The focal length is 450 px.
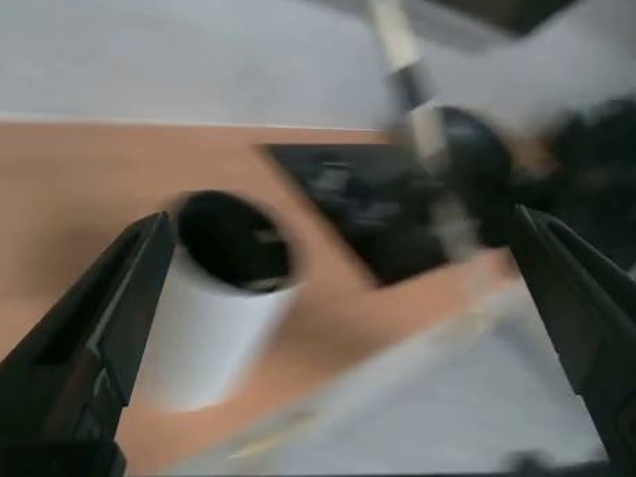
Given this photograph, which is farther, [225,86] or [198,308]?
[225,86]

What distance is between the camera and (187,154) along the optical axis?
0.81 meters

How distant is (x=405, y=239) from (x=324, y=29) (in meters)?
0.48

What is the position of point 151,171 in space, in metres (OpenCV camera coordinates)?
(-0.270, -0.109, 0.729)

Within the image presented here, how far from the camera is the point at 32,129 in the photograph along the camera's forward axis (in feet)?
2.17

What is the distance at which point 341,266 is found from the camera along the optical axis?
800 mm

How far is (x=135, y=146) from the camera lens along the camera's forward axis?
0.76 meters

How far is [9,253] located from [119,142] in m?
0.30

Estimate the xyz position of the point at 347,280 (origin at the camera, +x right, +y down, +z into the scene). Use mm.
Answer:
(50, 73, 783)

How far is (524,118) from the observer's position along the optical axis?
1840mm

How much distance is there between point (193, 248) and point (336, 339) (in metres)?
0.34

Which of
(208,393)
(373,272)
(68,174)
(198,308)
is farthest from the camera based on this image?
(373,272)

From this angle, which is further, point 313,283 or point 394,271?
point 394,271

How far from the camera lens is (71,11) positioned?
0.65 metres

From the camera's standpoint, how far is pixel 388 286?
2.734ft

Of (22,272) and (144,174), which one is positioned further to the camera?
(144,174)

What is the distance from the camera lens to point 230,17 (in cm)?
81.3

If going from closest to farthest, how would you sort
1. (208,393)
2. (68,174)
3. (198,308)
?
(198,308), (208,393), (68,174)

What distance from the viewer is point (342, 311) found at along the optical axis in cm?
72.1

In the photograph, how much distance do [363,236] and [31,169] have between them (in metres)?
0.58

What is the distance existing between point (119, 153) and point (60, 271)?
0.27 metres

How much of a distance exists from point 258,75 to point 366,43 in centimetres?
28.9

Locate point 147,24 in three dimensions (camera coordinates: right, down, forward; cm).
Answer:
(-27.8, -34.9, 73.0)
